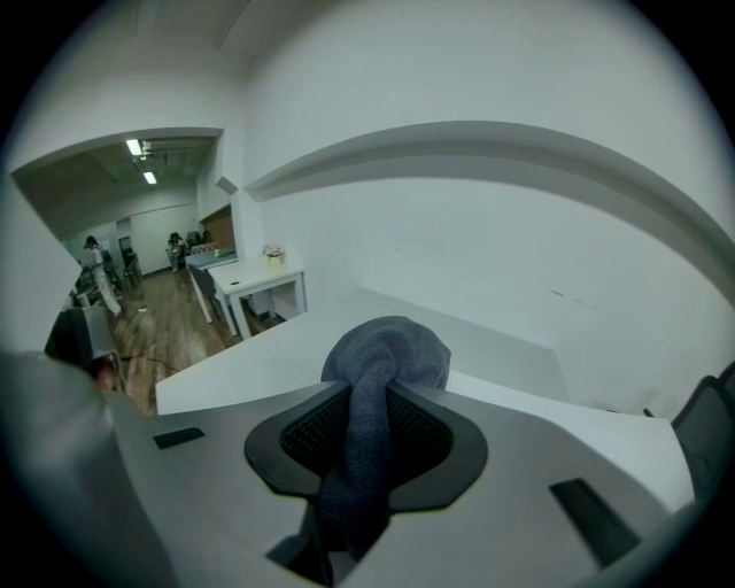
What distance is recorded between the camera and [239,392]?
0.352 m

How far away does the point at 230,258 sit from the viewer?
6.111 feet

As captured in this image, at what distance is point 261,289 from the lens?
3.599 feet

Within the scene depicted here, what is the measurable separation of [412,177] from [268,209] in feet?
4.612

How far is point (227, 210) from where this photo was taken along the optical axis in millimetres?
2145

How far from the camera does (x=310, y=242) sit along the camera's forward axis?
1173 millimetres

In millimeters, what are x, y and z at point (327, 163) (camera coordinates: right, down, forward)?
(-245, -805, 865)

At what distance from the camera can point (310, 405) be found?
0.074 metres

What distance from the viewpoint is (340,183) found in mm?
864

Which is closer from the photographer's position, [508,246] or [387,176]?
[508,246]

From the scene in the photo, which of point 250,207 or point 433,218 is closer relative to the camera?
point 433,218

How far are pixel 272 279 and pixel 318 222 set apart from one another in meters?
0.519

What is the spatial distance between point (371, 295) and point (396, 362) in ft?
2.681

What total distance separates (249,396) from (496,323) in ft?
2.956

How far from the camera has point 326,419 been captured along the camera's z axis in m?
0.080

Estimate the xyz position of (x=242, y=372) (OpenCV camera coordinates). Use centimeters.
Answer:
(-36.0, 21.1, 41.0)

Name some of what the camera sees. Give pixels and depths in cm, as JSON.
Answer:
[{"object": "cloth", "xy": [385, 356], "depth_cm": 10.8}]

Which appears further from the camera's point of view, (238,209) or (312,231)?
(238,209)
